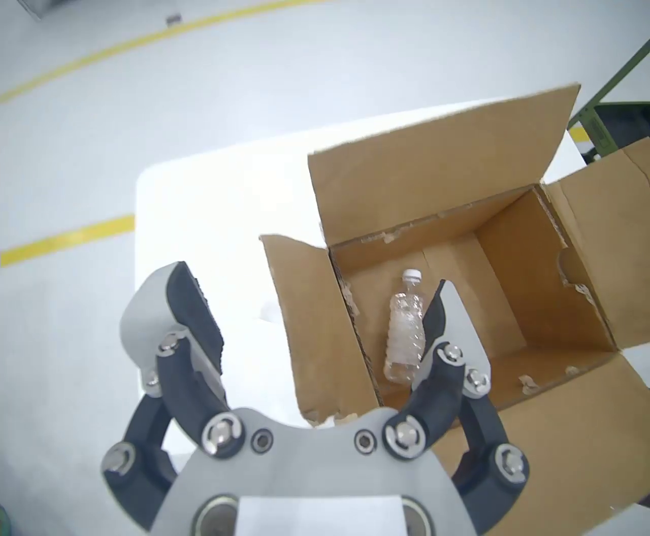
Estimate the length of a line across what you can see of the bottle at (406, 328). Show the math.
Actual span ~ 18.5 cm
Endpoints: (401, 383), (412, 269)
Apparent span = sqrt((412 - 401)**2 + (383 - 269)**2) = 115 px
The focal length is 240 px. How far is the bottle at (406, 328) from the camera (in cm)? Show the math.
Depth = focal length * actual span / apparent span = 240 * 18.5 / 115 = 38.6 cm
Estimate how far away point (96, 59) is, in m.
1.527
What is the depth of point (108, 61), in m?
1.509
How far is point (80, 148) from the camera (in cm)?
133.1
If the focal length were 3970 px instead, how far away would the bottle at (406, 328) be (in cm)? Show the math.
Depth = focal length * actual span / apparent span = 3970 * 18.5 / 115 = 638.7 cm
